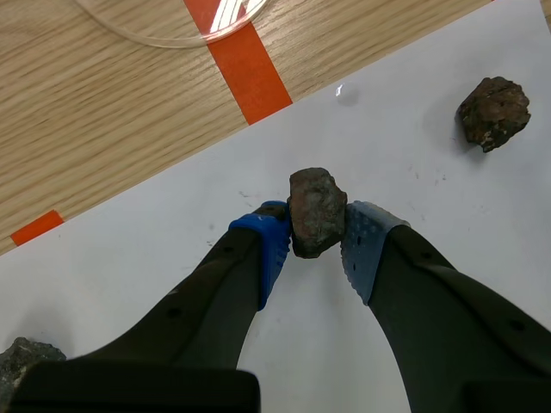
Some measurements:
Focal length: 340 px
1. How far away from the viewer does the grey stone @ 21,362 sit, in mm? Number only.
120
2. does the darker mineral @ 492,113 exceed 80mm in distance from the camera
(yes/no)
Yes
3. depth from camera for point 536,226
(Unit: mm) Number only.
148
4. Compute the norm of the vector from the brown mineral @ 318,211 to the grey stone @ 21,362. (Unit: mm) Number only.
120
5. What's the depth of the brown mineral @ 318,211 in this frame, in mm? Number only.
124
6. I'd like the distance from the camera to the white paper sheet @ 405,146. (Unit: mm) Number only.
139
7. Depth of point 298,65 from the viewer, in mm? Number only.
133
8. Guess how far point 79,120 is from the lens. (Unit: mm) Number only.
125
